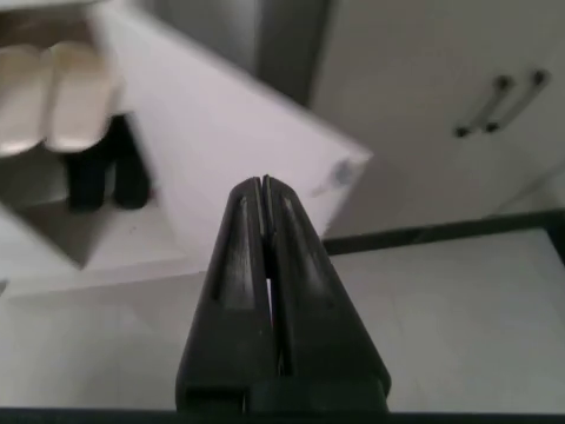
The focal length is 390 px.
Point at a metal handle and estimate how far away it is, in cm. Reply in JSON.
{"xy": [504, 81], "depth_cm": 50.6}
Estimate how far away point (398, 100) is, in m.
0.517
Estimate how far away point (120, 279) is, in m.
1.092
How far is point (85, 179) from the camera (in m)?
0.776
